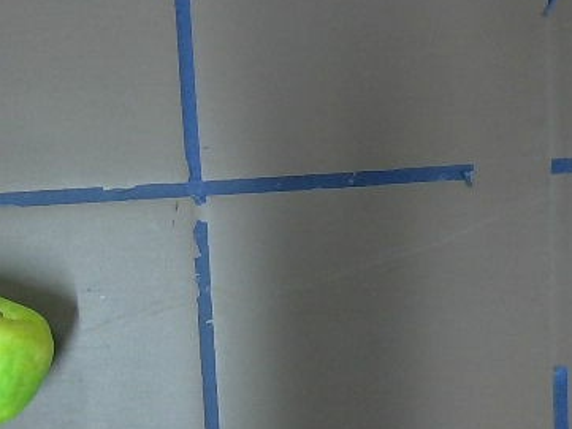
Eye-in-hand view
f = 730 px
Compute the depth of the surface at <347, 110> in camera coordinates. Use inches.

Estimated at 19.4 in.

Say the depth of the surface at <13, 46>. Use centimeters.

Close to 47.6 cm.

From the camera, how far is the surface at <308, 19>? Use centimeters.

48.5 cm from the camera.

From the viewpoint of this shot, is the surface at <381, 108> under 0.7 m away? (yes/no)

yes

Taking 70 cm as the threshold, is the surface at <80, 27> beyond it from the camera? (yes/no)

no

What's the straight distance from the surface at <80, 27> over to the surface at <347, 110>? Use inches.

It's about 7.3 in.

